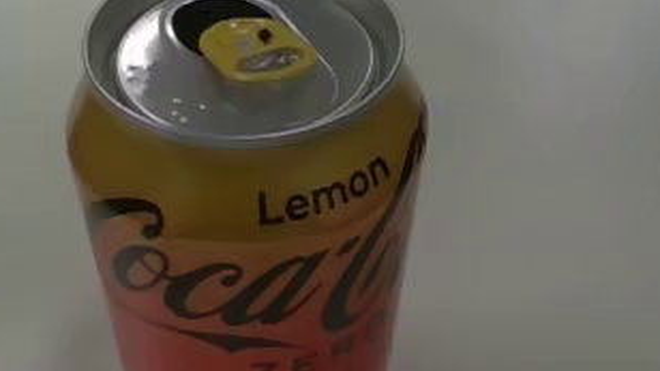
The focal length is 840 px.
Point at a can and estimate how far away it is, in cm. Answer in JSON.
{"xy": [253, 232], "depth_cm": 13.5}
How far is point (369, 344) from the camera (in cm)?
17.4
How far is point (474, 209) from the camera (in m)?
0.284
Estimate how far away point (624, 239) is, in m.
0.274
